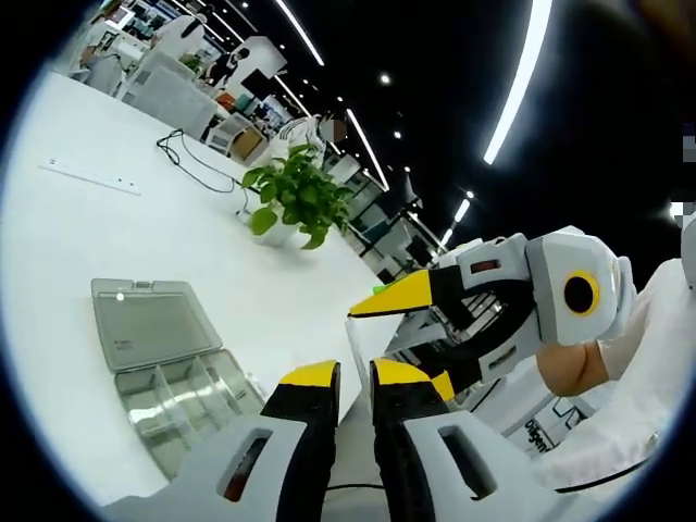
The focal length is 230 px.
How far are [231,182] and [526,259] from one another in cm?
95.6

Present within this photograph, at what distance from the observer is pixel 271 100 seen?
13.936 ft

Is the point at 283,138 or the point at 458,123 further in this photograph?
the point at 458,123

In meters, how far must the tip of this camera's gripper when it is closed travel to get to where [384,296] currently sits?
0.041

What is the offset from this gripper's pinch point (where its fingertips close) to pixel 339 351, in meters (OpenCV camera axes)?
(-0.036, 0.172, 0.424)

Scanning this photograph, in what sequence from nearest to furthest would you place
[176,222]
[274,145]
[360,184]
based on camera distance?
1. [176,222]
2. [274,145]
3. [360,184]

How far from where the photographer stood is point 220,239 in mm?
480

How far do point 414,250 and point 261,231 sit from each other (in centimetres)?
479.9

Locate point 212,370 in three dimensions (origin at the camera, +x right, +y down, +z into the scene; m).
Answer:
(-0.184, 0.145, 0.233)

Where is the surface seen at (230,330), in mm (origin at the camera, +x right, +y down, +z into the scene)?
(-199, 114, 321)

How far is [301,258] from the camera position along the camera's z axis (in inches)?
32.60

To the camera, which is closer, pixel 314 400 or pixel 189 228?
pixel 314 400

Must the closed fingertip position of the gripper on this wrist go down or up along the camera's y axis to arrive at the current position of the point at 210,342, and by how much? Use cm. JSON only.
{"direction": "down", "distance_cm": 4.8}

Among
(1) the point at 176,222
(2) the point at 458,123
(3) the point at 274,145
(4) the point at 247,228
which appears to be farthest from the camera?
(2) the point at 458,123

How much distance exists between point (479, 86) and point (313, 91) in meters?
4.172

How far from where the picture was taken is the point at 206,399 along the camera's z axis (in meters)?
0.194

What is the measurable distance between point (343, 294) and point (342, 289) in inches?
1.16

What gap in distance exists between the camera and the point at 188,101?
644mm

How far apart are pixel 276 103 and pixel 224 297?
18.958 ft

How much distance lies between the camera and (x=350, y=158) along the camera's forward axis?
17.435ft

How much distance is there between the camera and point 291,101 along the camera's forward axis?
15.190ft

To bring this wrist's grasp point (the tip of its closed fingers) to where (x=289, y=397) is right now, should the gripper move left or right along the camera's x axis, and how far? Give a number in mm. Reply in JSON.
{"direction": "left", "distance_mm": 27}

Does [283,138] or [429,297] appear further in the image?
[283,138]

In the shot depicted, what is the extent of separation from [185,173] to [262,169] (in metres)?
0.258

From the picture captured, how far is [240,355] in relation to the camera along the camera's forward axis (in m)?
0.301

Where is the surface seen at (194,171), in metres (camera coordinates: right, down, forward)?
(-0.524, -0.292, 0.582)

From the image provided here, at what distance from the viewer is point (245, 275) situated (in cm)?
46.9
